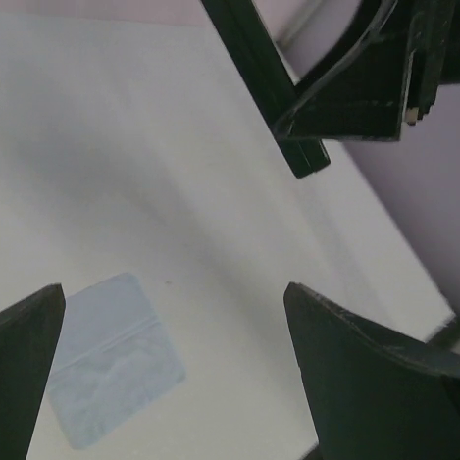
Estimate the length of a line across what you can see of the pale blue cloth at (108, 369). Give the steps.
Real size ~ 13.3 cm
Opposite edges: (72, 296), (131, 415)
Size in pixels = sqrt((131 - 72)**2 + (415 - 296)**2) = 133 px
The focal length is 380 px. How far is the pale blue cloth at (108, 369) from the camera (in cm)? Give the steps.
Depth = focal length * real size / size in pixels = 380 * 13.3 / 133 = 38.0 cm
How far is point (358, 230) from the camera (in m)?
0.680
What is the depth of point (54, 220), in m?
0.431
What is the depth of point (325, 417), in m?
0.110
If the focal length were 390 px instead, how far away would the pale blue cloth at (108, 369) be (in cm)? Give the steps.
Depth = focal length * real size / size in pixels = 390 * 13.3 / 133 = 39.0 cm
